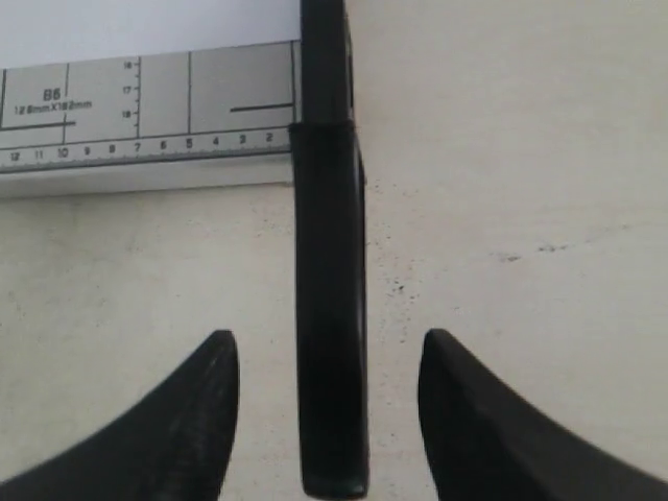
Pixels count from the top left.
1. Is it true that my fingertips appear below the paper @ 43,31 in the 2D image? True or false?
True
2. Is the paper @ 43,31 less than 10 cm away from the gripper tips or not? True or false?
False
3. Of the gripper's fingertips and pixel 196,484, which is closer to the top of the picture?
The gripper's fingertips
